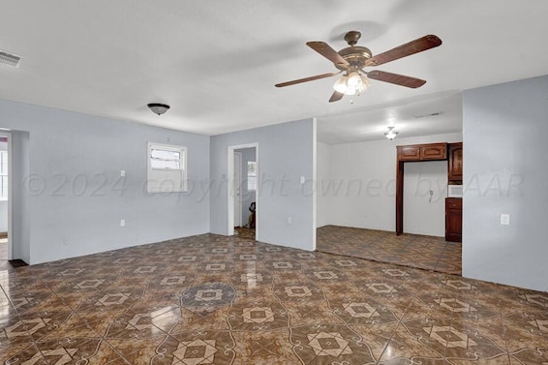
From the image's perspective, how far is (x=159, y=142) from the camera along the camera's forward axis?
6100mm

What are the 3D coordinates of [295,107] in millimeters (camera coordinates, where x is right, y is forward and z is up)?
(355, 4579, 1220)

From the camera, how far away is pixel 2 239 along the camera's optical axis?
20.6 ft

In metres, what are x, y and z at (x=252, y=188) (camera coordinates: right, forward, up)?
(-0.68, 8.64, -0.18)

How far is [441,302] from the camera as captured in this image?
2951mm

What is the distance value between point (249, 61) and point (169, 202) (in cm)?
436

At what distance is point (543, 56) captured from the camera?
2.77 meters

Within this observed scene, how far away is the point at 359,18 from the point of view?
82.8 inches

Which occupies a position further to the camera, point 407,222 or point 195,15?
point 407,222

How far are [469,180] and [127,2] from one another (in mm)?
4178

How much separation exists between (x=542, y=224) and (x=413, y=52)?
2873 millimetres

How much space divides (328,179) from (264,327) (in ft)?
21.7

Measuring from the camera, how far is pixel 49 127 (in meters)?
4.56

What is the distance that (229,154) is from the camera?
22.0 ft

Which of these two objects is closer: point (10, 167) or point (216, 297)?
point (216, 297)

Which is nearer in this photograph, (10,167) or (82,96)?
(82,96)

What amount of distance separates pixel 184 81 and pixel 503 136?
3992mm

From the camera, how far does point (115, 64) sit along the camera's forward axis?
9.53ft

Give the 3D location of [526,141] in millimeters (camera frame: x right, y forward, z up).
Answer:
(3009, 3352, 484)

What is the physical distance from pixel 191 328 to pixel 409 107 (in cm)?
436

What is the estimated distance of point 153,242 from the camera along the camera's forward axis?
5.91 m

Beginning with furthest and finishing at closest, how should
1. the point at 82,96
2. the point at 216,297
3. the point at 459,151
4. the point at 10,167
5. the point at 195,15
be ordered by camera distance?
the point at 459,151, the point at 10,167, the point at 82,96, the point at 216,297, the point at 195,15

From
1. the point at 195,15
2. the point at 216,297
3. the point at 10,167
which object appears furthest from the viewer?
the point at 10,167
